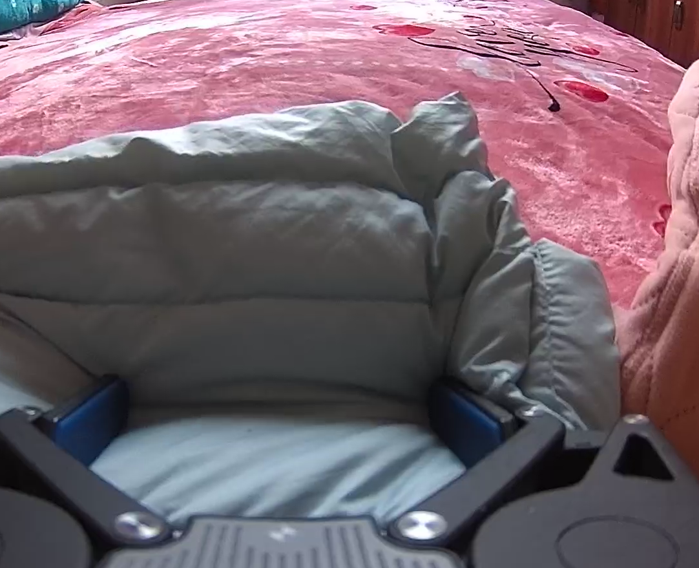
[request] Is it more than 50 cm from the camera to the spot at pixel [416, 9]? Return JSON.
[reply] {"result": true}
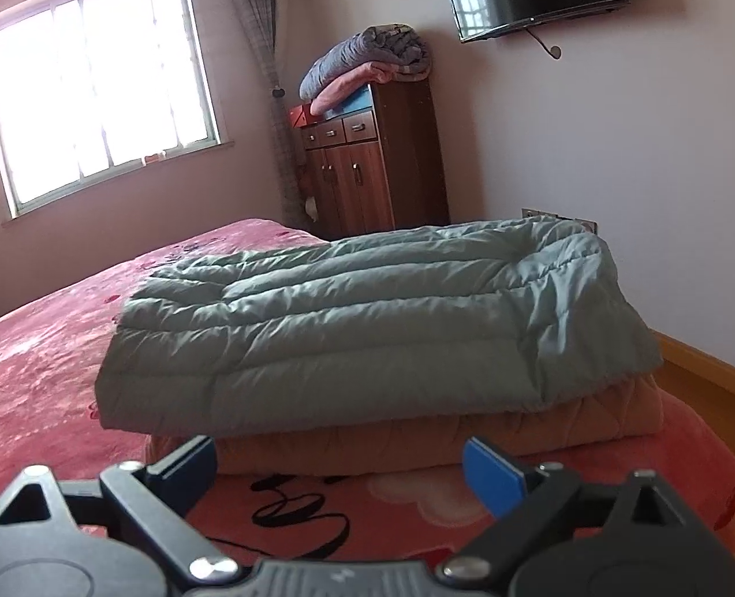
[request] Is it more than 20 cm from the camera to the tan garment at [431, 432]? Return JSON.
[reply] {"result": true}
